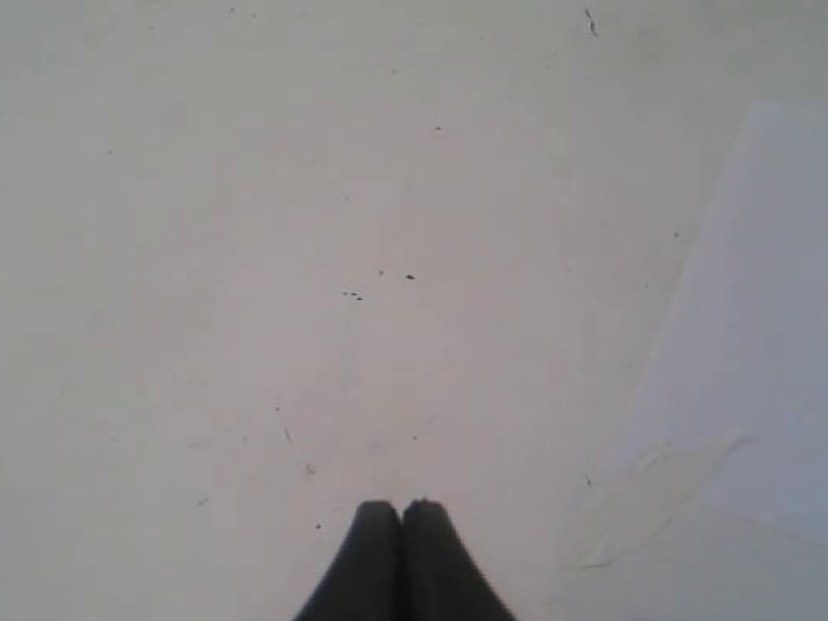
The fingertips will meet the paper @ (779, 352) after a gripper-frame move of 13.4 cm to the right, 2.6 cm down and 15.8 cm forward.
